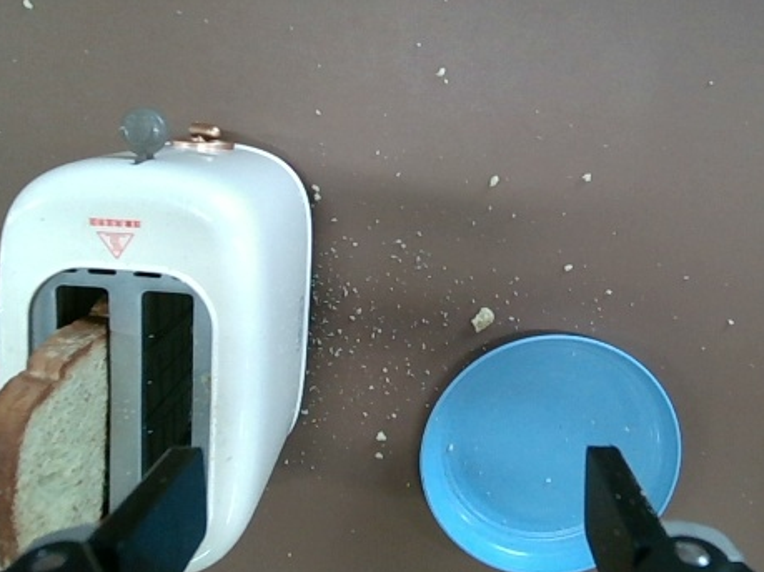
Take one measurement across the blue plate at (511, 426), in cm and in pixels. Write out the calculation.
Physical size ≈ 19.8 cm
Edges: (446, 533), (650, 372)
Apparent size = √((650 - 446)² + (533 - 372)²) = 260 px
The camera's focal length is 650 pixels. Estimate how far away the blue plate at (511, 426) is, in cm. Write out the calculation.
Depth = focal length · physical size / apparent size = 650 · 19.8 / 260 = 49.5 cm
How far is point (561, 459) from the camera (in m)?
0.506
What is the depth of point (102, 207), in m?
0.303
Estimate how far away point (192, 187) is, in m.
0.313
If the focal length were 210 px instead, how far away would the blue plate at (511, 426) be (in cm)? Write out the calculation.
Depth = focal length · physical size / apparent size = 210 · 19.8 / 260 = 16.0 cm
